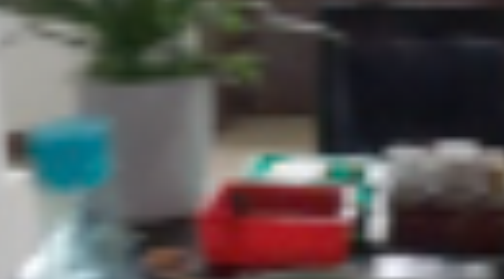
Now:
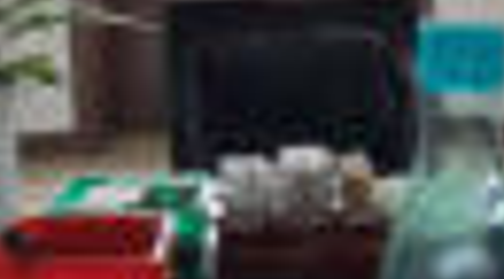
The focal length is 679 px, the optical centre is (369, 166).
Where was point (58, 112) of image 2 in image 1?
hidden
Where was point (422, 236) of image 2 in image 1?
moved
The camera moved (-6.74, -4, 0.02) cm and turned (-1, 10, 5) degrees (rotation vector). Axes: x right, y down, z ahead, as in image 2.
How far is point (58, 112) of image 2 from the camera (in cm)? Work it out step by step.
Match in image 1: hidden, so can't triangulate
Estimated depth ≈ 346.3 cm
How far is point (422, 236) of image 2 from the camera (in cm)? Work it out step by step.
Match in image 1: it moved, so can't triangulate
Estimated depth ≈ 18.1 cm
